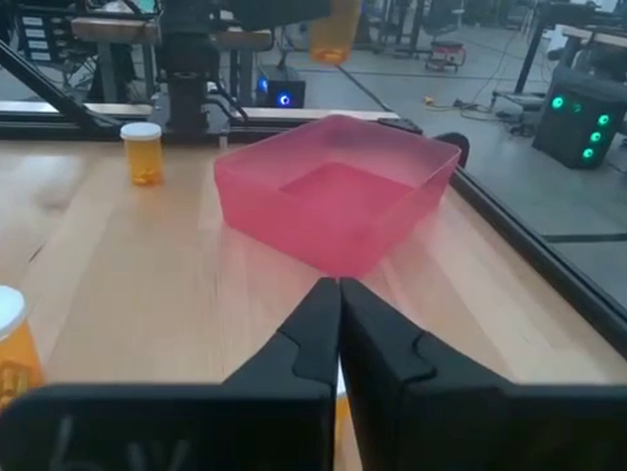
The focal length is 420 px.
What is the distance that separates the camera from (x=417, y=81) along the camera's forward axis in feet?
14.330

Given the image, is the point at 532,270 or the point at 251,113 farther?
the point at 251,113

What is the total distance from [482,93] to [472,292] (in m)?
4.310

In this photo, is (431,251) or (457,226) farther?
(457,226)

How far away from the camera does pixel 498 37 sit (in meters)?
4.411

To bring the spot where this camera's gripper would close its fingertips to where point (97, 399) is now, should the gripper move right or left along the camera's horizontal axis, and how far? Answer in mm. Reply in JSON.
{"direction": "left", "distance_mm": 23}

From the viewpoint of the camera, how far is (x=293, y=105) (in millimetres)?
2850

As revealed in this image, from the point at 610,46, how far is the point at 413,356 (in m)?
4.111

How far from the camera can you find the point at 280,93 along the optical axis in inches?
109.18

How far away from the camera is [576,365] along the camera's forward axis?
336 mm

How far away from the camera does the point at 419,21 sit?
4.530m

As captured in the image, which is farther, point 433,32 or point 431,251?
point 433,32

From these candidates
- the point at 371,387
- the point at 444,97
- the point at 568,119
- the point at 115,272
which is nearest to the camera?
the point at 371,387

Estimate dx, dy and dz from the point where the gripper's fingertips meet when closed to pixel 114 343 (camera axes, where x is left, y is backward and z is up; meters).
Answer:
(0.152, -0.192, -0.060)

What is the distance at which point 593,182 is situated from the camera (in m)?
3.045

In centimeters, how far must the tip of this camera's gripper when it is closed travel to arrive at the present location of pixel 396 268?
32.2

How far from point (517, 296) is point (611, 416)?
411 mm

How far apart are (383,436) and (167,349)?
264 millimetres

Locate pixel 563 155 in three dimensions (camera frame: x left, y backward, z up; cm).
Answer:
(-193.3, -331.8, 62.1)

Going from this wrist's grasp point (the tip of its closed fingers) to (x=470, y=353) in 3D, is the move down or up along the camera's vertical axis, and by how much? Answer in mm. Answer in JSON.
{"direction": "down", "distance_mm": 74}

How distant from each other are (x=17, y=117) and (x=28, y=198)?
23.8 cm

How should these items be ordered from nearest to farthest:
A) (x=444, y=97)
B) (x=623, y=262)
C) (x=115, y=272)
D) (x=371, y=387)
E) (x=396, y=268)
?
(x=371, y=387)
(x=115, y=272)
(x=396, y=268)
(x=623, y=262)
(x=444, y=97)

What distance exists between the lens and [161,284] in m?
0.365

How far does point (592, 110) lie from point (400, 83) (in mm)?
1797

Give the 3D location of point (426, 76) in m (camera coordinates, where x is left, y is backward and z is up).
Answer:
(-1.179, -4.453, 1.660)

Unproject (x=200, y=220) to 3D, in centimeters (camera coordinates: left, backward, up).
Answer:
(12.5, -46.3, 1.7)

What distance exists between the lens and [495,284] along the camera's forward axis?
16.51 inches
